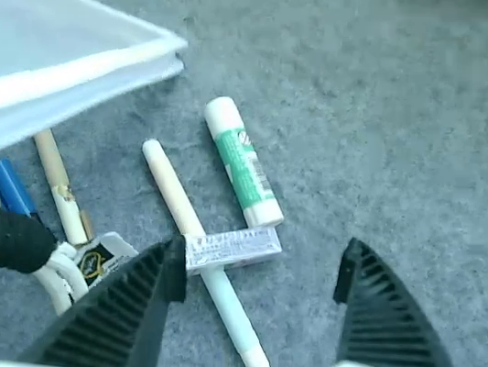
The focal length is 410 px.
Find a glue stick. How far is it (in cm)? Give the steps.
Location: (242, 164)
Edges: (215, 98), (267, 225)
Size in pixels = √((267 - 215)² + (225 - 98)²) = 137 px
Physical size ≈ 8.3 cm
Depth = focal length · physical size / size in pixels = 410 · 8.3 / 137 = 24.8 cm
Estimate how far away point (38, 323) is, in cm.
21.5
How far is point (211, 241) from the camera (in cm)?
20.9
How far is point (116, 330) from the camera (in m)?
0.09
